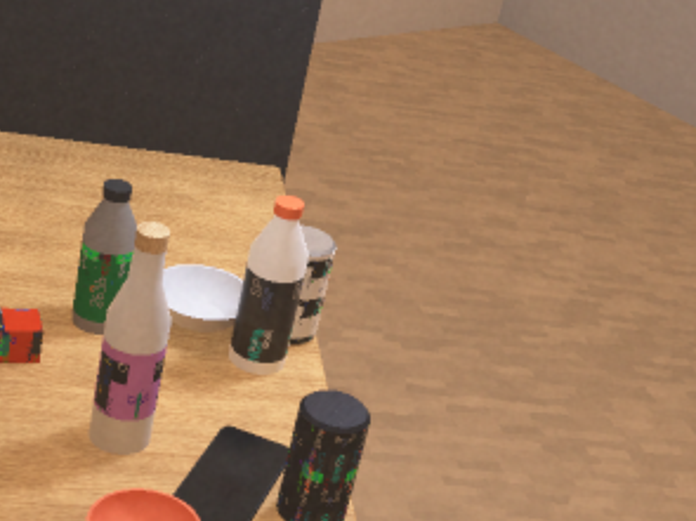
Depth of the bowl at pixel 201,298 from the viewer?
1.66 metres.
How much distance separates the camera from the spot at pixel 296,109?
1.99 metres.
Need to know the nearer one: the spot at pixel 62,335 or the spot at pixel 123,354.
The spot at pixel 123,354.
